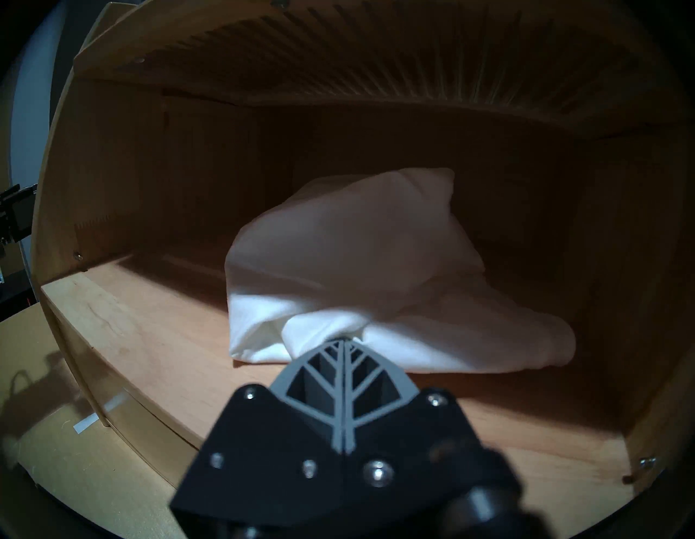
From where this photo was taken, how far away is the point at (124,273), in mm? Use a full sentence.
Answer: From where the picture was taken, the point at (124,273) is about 191 mm away.
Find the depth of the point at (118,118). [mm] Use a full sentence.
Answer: Along the camera's viewing axis, the point at (118,118) is 182 mm out.
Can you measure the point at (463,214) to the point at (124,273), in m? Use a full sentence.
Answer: The distance separating the point at (463,214) and the point at (124,273) is roughly 0.391 m.
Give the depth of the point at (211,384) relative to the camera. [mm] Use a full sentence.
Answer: The point at (211,384) appears at a camera distance of 114 mm.
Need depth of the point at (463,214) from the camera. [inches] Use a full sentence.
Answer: Looking through the camera, the point at (463,214) is about 14.2 in away.
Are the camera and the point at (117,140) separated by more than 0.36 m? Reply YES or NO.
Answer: NO
